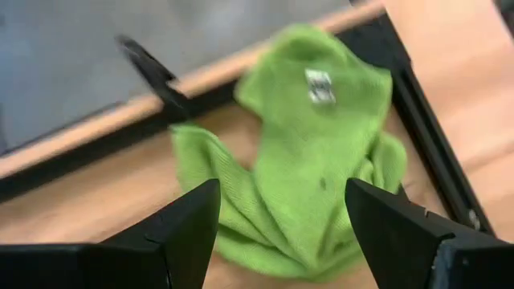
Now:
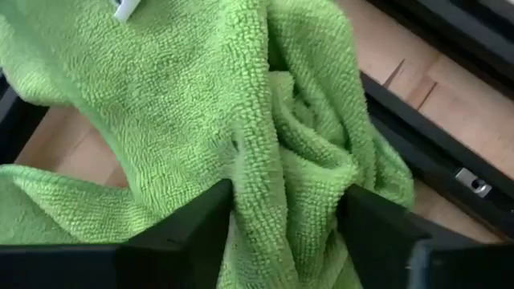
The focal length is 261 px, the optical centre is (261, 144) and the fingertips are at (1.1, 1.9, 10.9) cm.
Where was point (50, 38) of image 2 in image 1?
[276, 90]
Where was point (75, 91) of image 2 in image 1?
[269, 115]
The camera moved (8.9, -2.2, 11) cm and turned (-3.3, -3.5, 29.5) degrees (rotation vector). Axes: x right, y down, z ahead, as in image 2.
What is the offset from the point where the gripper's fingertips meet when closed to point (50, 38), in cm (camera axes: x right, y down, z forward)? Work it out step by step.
Match in image 1: (276, 90)
Lens distortion: small
Without the rotation = (276, 90) rotated by (3.3, 3.5, -29.5) degrees = (259, 70)
Parallax in x = 259 - 50 = 209 px
Pixels from centre = 259 - 261 = -2 px
Depth = (focal length * move right - pixels from centre * move ahead) / parallax = (261 * 8.9 - (-2) * 11) / 209 = (2322.9 - (-22)) / 209 = 2344.9 / 209 = 11.2 cm
Right of the camera ~ -9.2 cm
Down from the camera ~ -4.6 cm
From the fingertips = (right, down, depth) - fingertips = (-9.2, -4.6, 11.2) - (1.1, 1.9, 10.9) = (-10.3, -6.5, 0.3) cm
Would closing now pinch that exact spot? no
